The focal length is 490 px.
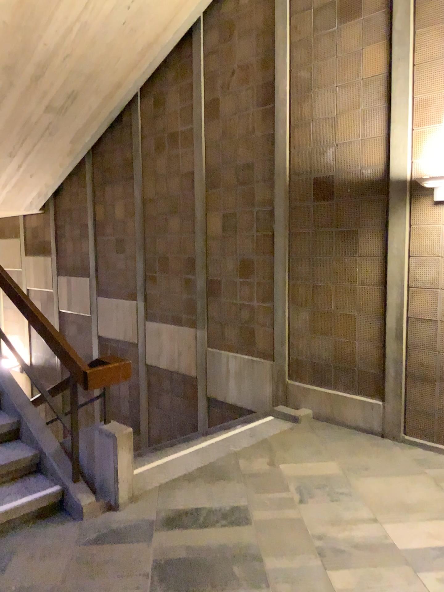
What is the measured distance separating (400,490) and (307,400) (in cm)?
161

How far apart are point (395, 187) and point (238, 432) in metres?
2.52

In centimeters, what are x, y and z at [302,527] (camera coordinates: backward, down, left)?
(-293, 141, -49)

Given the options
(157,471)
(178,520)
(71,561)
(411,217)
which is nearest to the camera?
(71,561)

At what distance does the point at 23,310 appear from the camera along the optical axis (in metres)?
3.35

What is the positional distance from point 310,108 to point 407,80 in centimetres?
95

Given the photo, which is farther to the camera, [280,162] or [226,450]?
[280,162]

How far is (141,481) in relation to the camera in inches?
135

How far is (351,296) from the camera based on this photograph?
4.48 meters

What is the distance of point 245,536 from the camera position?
9.30 ft

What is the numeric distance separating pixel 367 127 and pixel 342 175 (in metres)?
0.46

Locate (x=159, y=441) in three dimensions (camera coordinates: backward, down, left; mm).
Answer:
(-4945, 1531, 618)

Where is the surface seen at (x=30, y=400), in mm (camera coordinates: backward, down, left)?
(-3453, 776, 1341)

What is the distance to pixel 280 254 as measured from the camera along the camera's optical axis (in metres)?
4.96

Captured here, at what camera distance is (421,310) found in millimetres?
4043

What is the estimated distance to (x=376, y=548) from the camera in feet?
8.91

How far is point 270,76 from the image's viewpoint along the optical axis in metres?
4.93

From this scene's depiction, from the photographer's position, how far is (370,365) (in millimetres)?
4395

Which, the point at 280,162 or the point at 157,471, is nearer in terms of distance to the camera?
the point at 157,471

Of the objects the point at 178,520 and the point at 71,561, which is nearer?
the point at 71,561

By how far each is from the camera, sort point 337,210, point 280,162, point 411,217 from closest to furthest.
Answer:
point 411,217, point 337,210, point 280,162

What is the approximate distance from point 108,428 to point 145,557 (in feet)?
2.75

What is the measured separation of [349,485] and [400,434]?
1.01 m
